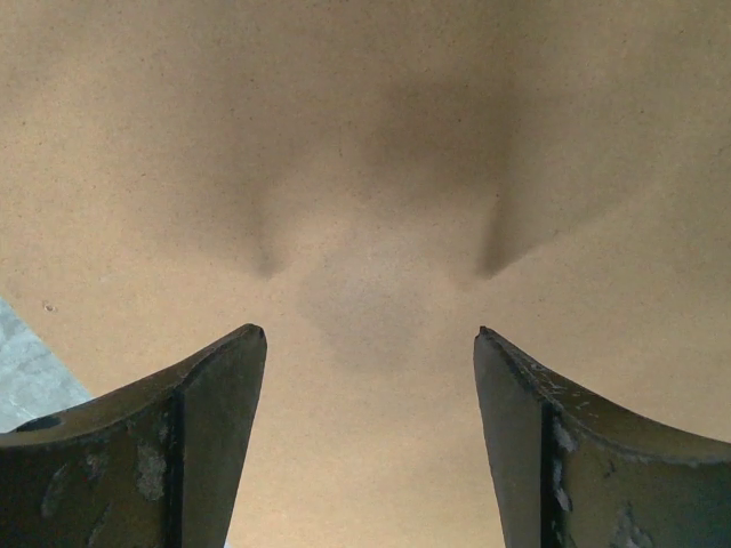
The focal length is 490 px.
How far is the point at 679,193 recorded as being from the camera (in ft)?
0.48

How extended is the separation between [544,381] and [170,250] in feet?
0.42

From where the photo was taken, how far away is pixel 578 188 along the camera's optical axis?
0.15 metres

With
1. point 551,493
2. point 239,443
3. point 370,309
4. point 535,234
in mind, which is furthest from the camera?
point 370,309

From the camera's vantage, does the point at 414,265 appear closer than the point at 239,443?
No

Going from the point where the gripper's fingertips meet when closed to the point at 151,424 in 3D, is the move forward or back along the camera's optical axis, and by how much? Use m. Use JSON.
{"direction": "back", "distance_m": 0.069}

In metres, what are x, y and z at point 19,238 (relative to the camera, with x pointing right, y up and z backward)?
(-0.116, 0.012, -0.170)

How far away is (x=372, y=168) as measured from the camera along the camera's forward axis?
0.15m

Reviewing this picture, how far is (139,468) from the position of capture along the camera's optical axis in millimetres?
77

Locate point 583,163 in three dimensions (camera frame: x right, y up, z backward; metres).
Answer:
(0.064, 0.033, -0.142)

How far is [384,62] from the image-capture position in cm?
13.2

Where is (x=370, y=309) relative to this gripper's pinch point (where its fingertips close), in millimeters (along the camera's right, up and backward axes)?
(1, 6, -27)

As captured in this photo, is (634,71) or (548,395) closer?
(548,395)

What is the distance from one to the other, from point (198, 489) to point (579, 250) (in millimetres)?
129

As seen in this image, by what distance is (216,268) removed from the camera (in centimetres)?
17.2

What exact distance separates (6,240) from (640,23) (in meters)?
0.20

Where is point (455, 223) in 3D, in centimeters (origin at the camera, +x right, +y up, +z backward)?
(2.9, 1.6, -15.6)

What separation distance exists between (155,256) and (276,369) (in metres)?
0.06

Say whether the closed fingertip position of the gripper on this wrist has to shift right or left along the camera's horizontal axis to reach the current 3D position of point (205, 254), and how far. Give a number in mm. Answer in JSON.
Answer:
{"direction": "left", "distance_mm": 54}

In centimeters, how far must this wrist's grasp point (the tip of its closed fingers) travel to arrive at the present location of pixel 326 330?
3.7

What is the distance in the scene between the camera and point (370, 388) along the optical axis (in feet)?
0.65

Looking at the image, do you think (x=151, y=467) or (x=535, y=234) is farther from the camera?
(x=535, y=234)

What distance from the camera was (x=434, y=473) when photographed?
0.23 m

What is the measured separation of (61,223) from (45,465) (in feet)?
0.43

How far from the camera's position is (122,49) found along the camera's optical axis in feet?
0.44

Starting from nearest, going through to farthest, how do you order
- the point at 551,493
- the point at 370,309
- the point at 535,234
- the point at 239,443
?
the point at 551,493, the point at 239,443, the point at 535,234, the point at 370,309

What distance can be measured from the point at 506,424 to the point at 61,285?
16.0 cm
